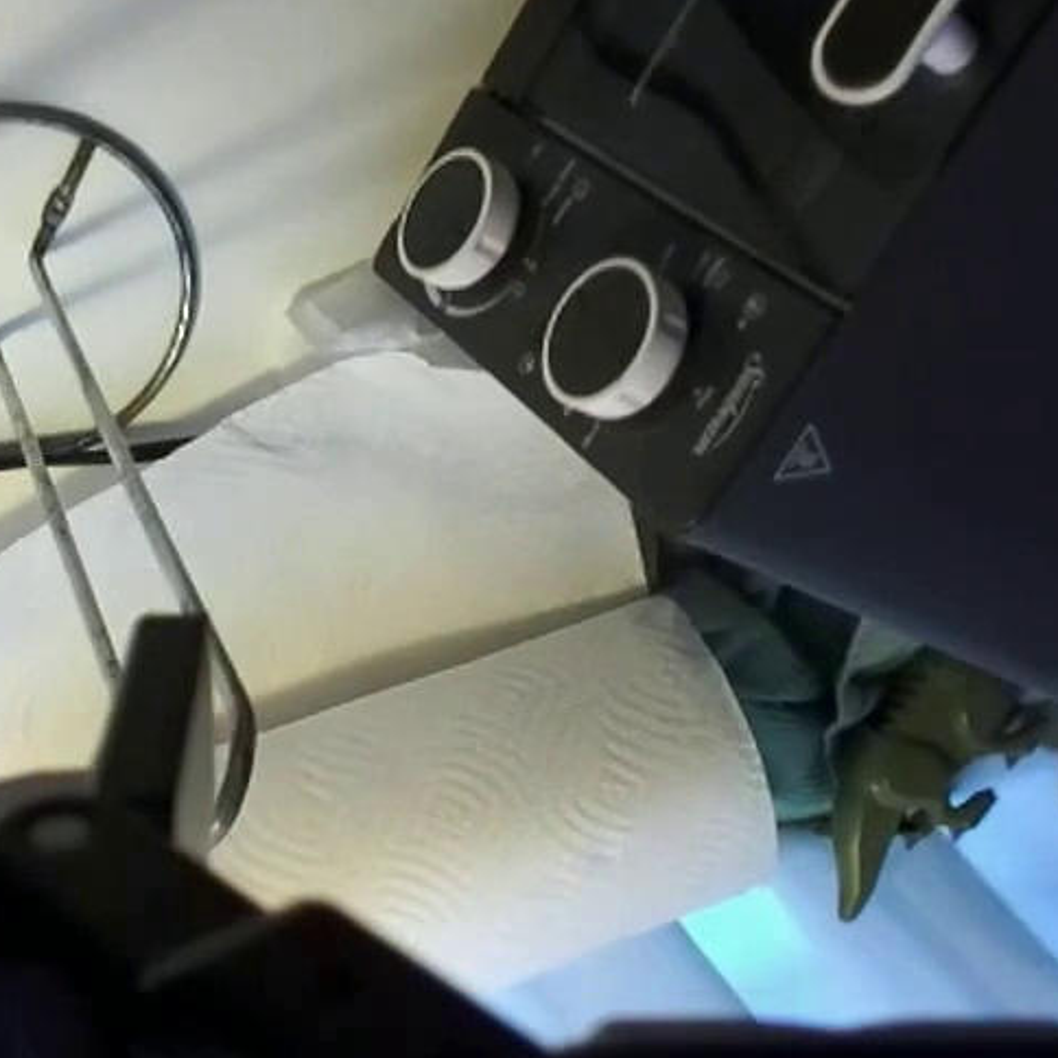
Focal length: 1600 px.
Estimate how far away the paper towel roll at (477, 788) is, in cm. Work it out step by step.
Actual span ≈ 11.4 cm
Endpoints: (438, 676), (542, 969)
Span in pixels = √((542 − 438)² + (969 − 676)²) = 311 px
Depth = focal length × actual span / span in pixels = 1600 × 11.4 / 311 = 58.6 cm
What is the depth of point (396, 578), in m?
0.62
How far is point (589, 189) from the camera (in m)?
0.47
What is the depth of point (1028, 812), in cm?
71.1
